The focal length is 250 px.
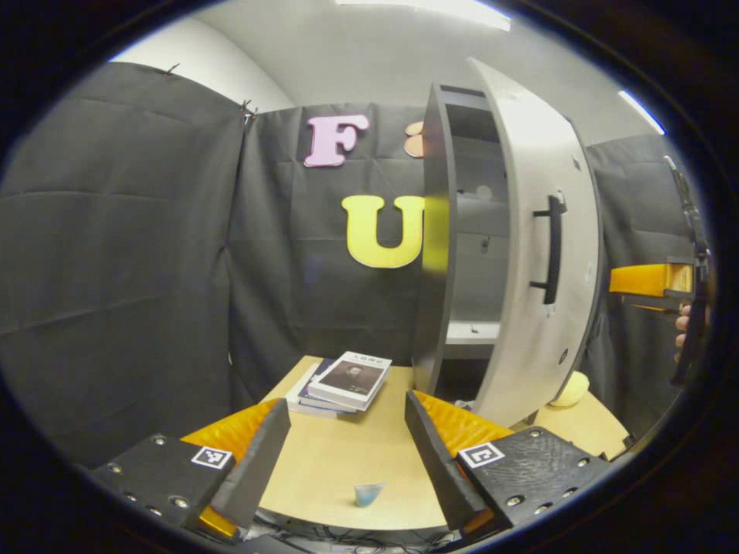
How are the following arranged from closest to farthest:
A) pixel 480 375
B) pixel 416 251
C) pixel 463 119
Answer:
pixel 463 119
pixel 480 375
pixel 416 251

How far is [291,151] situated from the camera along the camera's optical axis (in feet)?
3.177

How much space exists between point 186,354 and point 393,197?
109.4cm

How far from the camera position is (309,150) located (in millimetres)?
979

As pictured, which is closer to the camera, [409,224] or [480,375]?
[480,375]

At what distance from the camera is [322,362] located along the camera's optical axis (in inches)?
32.12

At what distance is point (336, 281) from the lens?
971 mm

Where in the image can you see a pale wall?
(215, 65)

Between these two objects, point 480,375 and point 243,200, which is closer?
point 480,375

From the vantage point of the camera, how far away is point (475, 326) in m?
0.551

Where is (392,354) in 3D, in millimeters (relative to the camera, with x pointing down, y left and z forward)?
(367, -104, 985)

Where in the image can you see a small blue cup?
(367,493)

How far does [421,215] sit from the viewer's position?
931 millimetres

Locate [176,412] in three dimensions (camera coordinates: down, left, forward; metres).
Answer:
(0.608, 0.733, 0.590)

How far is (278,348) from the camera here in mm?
979

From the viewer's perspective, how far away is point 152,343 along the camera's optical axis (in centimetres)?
57.2

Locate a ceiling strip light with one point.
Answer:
(439,6)

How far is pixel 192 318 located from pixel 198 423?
1.758ft

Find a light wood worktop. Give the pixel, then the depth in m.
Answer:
(346,462), 0.438 m

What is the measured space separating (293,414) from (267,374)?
17.63 inches

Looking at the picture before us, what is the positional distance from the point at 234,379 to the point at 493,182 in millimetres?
1421
